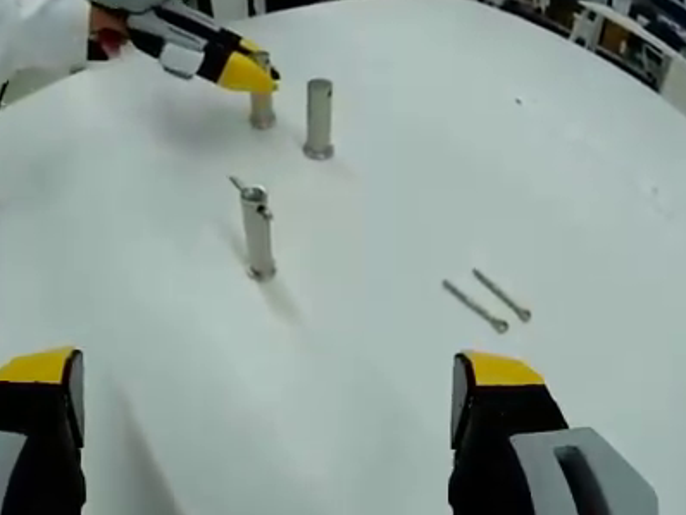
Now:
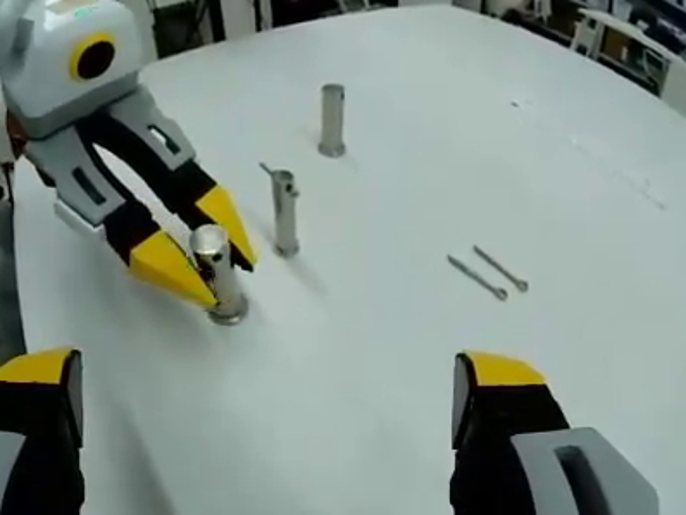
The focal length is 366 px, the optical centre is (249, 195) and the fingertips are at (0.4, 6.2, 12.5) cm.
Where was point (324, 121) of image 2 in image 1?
[310, 120]
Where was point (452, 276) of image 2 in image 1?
[448, 304]
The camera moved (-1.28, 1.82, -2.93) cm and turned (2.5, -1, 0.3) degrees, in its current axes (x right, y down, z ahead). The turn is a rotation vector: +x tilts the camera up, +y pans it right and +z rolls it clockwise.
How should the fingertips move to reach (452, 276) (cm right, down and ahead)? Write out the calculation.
In image 1: (448, 304)
Lens distortion: too large to triangulate
Estimated depth ≈ 21.3 cm
Right of the camera ≈ 13.5 cm
Down from the camera ≈ 5.4 cm
From the fingertips = (right, down, depth) − fingertips = (13.5, 5.4, 21.3) − (0.4, 6.2, 12.5) = (13.1, -0.8, 8.8) cm
Between the fingers? no
